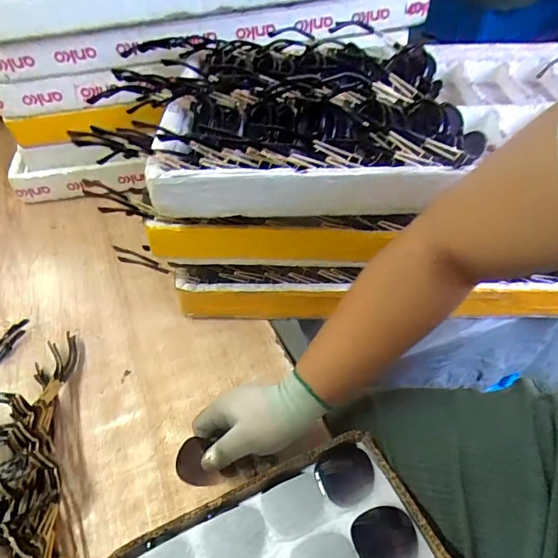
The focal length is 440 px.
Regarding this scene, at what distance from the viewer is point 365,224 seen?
0.534 meters

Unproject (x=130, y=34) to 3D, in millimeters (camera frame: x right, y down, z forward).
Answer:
(-220, -362, 656)

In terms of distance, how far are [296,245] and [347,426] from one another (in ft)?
0.726

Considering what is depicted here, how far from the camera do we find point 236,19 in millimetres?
694

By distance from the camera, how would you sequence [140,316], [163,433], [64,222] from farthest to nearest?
1. [64,222]
2. [140,316]
3. [163,433]

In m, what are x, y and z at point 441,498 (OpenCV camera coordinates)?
(0.160, 0.216, 0.435)

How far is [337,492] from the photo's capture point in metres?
0.477

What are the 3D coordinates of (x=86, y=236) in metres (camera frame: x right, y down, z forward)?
(-0.337, -0.074, 0.776)

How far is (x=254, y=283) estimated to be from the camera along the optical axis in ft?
2.030

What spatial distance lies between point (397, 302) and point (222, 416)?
0.216 m

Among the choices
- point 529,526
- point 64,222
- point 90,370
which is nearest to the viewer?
point 529,526

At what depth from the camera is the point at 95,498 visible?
0.475m

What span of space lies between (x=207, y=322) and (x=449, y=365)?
37.2 cm

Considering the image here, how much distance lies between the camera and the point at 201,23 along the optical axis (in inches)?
27.26

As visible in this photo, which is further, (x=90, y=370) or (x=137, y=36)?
(x=137, y=36)

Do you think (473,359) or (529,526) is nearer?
(529,526)

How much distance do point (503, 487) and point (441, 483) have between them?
2.19 inches

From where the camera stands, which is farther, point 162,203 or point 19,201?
point 19,201

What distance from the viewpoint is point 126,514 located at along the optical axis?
461 millimetres

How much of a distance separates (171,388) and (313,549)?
0.260 metres

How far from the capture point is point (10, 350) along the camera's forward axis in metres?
0.606

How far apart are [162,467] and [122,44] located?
0.605m

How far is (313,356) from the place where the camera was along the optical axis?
45.3 centimetres
